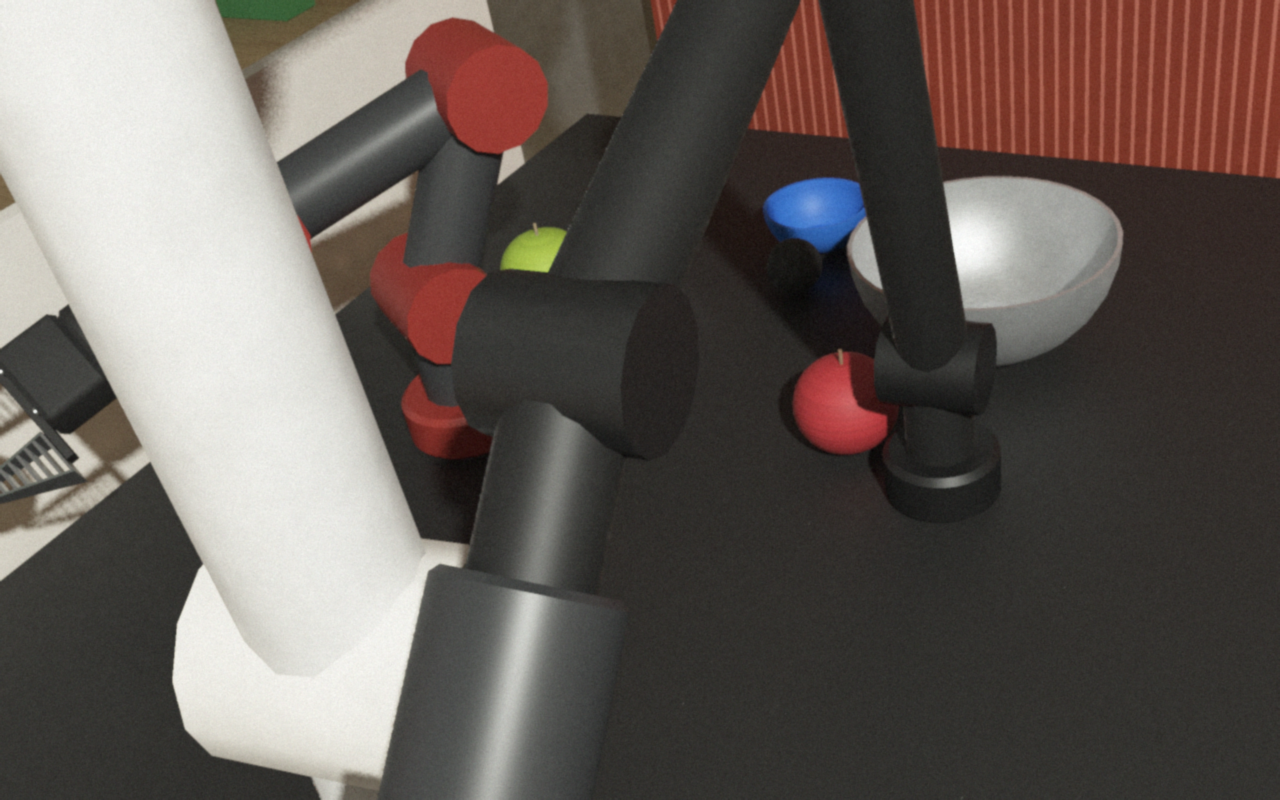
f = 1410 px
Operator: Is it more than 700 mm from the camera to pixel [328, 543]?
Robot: No
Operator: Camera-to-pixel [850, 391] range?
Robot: 891 mm
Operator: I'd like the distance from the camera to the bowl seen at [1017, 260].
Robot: 1048 mm
